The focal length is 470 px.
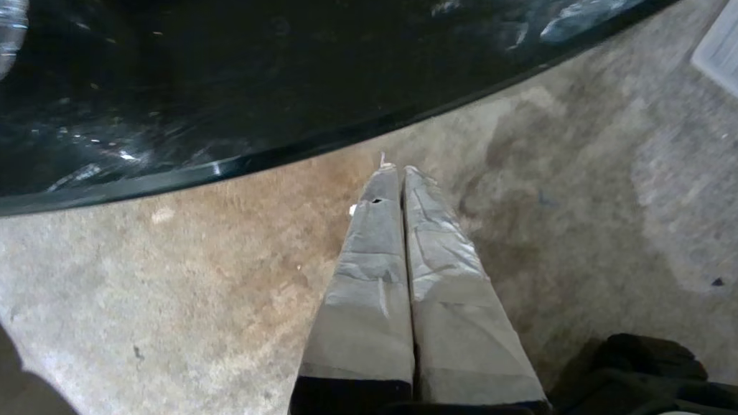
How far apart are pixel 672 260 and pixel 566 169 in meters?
0.176

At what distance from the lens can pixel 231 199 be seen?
0.563 meters

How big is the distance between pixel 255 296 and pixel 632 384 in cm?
40.1

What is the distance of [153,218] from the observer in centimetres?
56.0

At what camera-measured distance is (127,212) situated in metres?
0.560

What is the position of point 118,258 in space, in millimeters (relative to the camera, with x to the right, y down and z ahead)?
(-310, 63, 559)

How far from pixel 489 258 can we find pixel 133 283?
440 mm

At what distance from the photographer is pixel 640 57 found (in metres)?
0.577

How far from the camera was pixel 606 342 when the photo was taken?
54.5 centimetres

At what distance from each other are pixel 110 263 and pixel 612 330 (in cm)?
62.8

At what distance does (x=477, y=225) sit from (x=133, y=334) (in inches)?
17.49

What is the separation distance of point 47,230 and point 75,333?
132 mm

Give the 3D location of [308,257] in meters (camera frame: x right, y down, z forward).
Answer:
(-0.076, 0.062, 0.569)

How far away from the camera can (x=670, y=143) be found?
58.1 cm

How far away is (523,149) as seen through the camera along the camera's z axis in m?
0.575

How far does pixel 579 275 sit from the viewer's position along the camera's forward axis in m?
0.582

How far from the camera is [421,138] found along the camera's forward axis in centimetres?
57.0

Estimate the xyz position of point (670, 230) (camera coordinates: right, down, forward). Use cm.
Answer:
(37.3, 2.8, 58.5)
